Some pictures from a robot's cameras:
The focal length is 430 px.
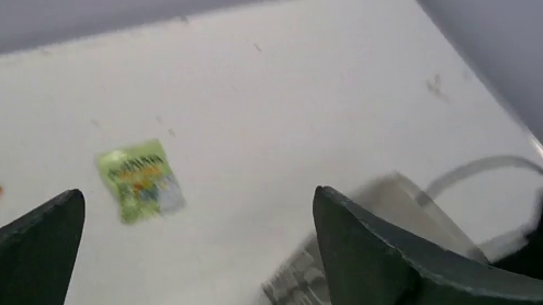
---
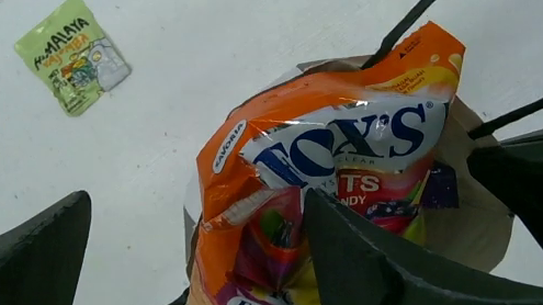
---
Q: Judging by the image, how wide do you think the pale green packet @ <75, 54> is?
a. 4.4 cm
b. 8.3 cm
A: b
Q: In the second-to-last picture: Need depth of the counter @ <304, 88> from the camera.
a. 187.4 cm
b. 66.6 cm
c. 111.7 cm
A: b
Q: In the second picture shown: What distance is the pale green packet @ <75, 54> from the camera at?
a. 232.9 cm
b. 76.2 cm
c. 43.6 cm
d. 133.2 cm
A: c
